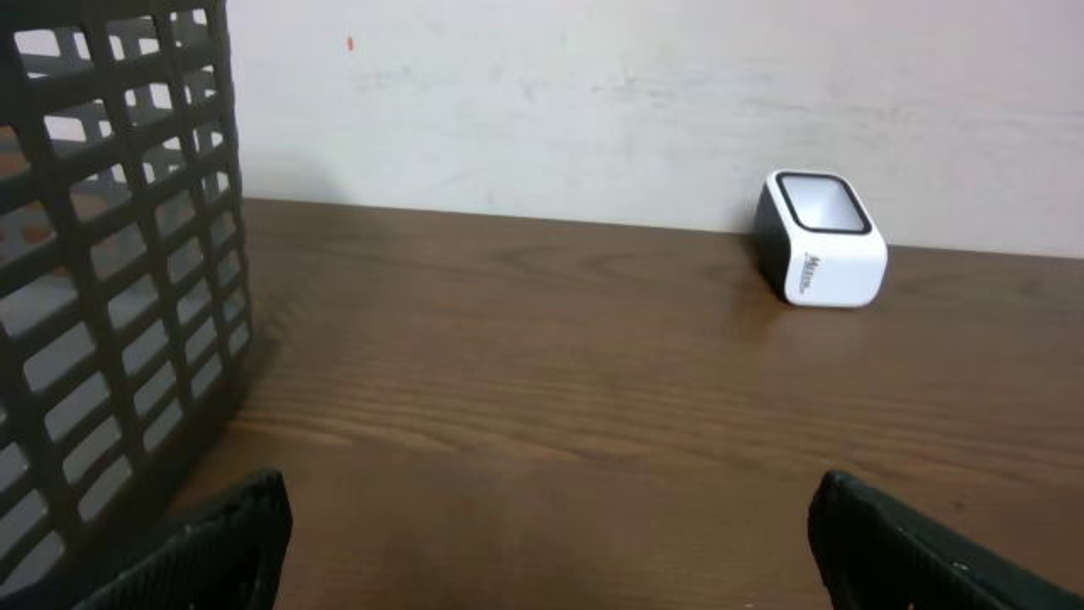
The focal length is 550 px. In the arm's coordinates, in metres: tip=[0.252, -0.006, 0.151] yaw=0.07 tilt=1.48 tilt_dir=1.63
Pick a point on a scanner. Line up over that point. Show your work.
Scanner: pixel (822, 239)
Where the gripper would land: below the image
Error right in the image ≈ 0.243 m
Error up in the image ≈ 0.361 m
Image right, in the arm's axes = (cos(yaw), sin(yaw)) = (cos(0.07), sin(0.07)) = (0.998, 0.070)
Image up, in the arm's axes = (-sin(yaw), cos(yaw)) = (-0.070, 0.998)
Move = error right * image right + error up * image up = 0.243 * (0.998, 0.070) + 0.361 * (-0.070, 0.998) = (0.217, 0.377) m
Target = tip + move = (0.252, -0.006) + (0.217, 0.377) = (0.469, 0.371) m
Length of the move = sqrt(0.217^2 + 0.377^2) = 0.435 m
Lined up to begin with (within 0.02 m)? 0.435 >= 0.02, so no
